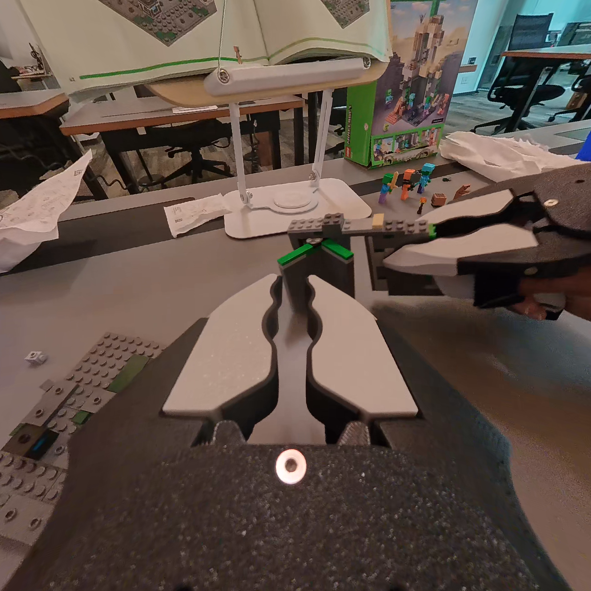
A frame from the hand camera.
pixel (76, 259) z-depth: 33.1 cm
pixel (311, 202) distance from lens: 40.3 cm
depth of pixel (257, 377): 7.1 cm
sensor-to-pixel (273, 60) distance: 26.7 cm
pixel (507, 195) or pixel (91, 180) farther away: pixel (91, 180)
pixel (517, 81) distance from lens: 252.9 cm
